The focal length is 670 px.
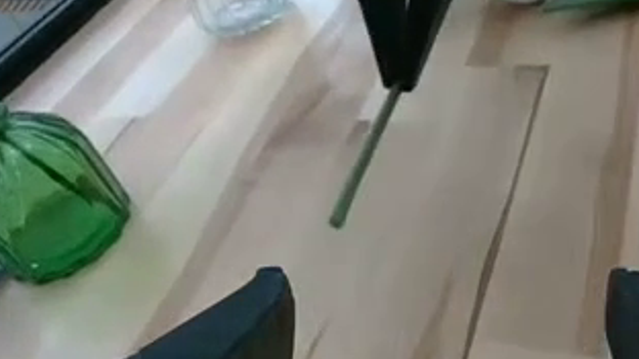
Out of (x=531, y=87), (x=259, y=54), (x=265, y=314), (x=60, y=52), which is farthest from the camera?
(x=60, y=52)

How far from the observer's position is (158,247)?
0.31 meters

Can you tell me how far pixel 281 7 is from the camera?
43.6 centimetres

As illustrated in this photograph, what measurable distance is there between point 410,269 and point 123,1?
0.39 m

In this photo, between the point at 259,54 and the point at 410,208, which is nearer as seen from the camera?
the point at 410,208

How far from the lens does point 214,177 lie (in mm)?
334

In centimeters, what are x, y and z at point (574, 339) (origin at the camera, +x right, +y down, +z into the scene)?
(8.3, 5.2, 20.7)

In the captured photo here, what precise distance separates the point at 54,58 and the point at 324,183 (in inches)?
11.34

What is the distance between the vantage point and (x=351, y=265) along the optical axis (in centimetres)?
26.2

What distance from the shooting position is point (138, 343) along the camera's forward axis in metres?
0.27

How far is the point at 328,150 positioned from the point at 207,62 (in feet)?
0.46

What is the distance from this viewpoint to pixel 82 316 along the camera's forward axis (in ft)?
0.95

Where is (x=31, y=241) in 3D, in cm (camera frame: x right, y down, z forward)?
(-12.4, 2.7, 30.3)

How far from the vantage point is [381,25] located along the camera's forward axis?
247 mm

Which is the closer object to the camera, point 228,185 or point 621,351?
point 621,351

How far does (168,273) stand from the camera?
29.3cm

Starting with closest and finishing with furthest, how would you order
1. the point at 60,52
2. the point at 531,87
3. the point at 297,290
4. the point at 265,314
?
1. the point at 265,314
2. the point at 297,290
3. the point at 531,87
4. the point at 60,52

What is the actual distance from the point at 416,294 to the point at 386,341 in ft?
0.07

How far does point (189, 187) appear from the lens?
0.33 meters

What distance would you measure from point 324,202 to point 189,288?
67mm

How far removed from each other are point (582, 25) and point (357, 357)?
21.0cm

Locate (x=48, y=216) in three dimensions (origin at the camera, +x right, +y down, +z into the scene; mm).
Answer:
(-116, 16, 301)

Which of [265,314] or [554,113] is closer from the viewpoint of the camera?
[265,314]
